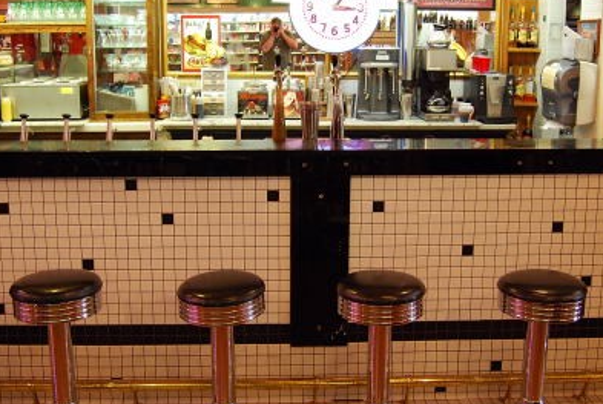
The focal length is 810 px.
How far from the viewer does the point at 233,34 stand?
8.09 meters

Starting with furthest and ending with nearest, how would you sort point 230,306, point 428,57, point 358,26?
point 428,57
point 358,26
point 230,306

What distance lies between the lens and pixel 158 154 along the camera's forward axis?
3929mm

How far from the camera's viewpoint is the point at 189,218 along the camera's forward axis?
4042 millimetres

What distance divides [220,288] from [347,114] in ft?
14.9

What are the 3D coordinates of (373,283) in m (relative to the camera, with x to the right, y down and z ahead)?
(0.30, 0.34, 3.43)

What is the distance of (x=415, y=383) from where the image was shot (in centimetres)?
405

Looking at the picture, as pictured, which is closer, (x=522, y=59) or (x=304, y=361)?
(x=304, y=361)

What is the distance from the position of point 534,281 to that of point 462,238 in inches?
26.5

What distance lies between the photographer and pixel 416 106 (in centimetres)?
779

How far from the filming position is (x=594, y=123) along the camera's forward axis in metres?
6.71

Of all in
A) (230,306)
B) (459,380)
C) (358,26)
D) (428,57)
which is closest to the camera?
(230,306)

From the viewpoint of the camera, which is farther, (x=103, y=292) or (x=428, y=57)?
(x=428, y=57)

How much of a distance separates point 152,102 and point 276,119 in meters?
3.99

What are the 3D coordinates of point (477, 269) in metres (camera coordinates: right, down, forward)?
(0.90, 0.34, 4.17)

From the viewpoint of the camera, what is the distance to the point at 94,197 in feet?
13.2

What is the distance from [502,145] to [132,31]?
462 centimetres

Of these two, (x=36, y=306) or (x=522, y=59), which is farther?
(x=522, y=59)

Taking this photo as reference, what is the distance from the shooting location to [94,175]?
398 centimetres

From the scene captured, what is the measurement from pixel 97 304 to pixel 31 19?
210 inches

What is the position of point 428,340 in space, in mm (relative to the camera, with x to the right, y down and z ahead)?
(658, 711, 4222)

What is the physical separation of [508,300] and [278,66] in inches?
63.7

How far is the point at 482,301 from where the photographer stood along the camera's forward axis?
4.22 m
